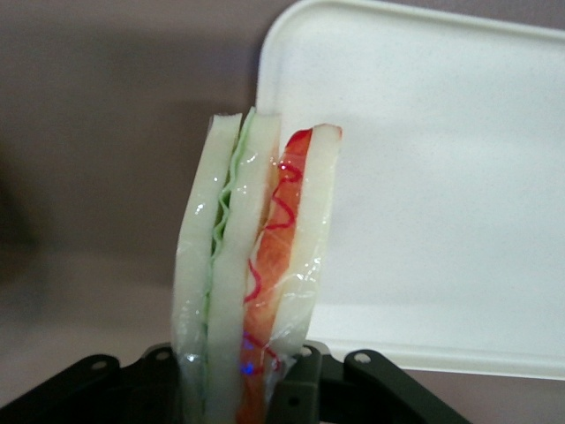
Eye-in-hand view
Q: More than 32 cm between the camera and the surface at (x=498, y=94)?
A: no
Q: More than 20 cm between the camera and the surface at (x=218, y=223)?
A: no
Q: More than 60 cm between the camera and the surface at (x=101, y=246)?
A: no
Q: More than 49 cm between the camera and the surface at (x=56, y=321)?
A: no
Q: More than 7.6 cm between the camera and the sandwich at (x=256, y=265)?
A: yes
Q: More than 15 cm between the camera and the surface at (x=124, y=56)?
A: yes
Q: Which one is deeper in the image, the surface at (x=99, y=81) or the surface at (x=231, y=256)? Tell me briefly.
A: That would be the surface at (x=99, y=81).
